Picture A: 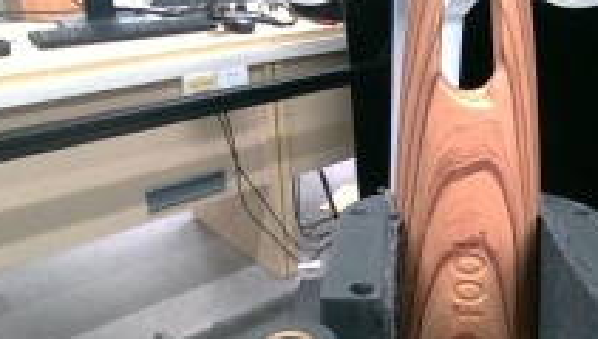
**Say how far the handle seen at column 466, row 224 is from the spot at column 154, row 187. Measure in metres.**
1.59m

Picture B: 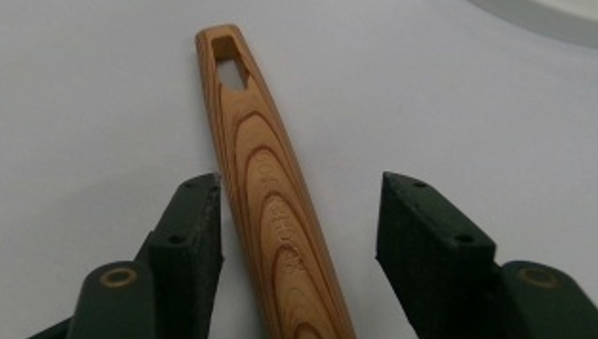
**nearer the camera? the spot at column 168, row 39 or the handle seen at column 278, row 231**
The handle seen at column 278, row 231

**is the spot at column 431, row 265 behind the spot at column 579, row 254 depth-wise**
No

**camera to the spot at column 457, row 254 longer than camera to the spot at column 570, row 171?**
No

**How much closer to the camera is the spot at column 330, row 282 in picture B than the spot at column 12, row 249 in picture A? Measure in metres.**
1.38m

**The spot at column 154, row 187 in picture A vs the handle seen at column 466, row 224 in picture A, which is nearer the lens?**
The handle seen at column 466, row 224 in picture A

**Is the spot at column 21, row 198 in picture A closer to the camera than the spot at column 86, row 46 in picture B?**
No

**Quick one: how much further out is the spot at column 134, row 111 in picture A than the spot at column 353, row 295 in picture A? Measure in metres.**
1.11m

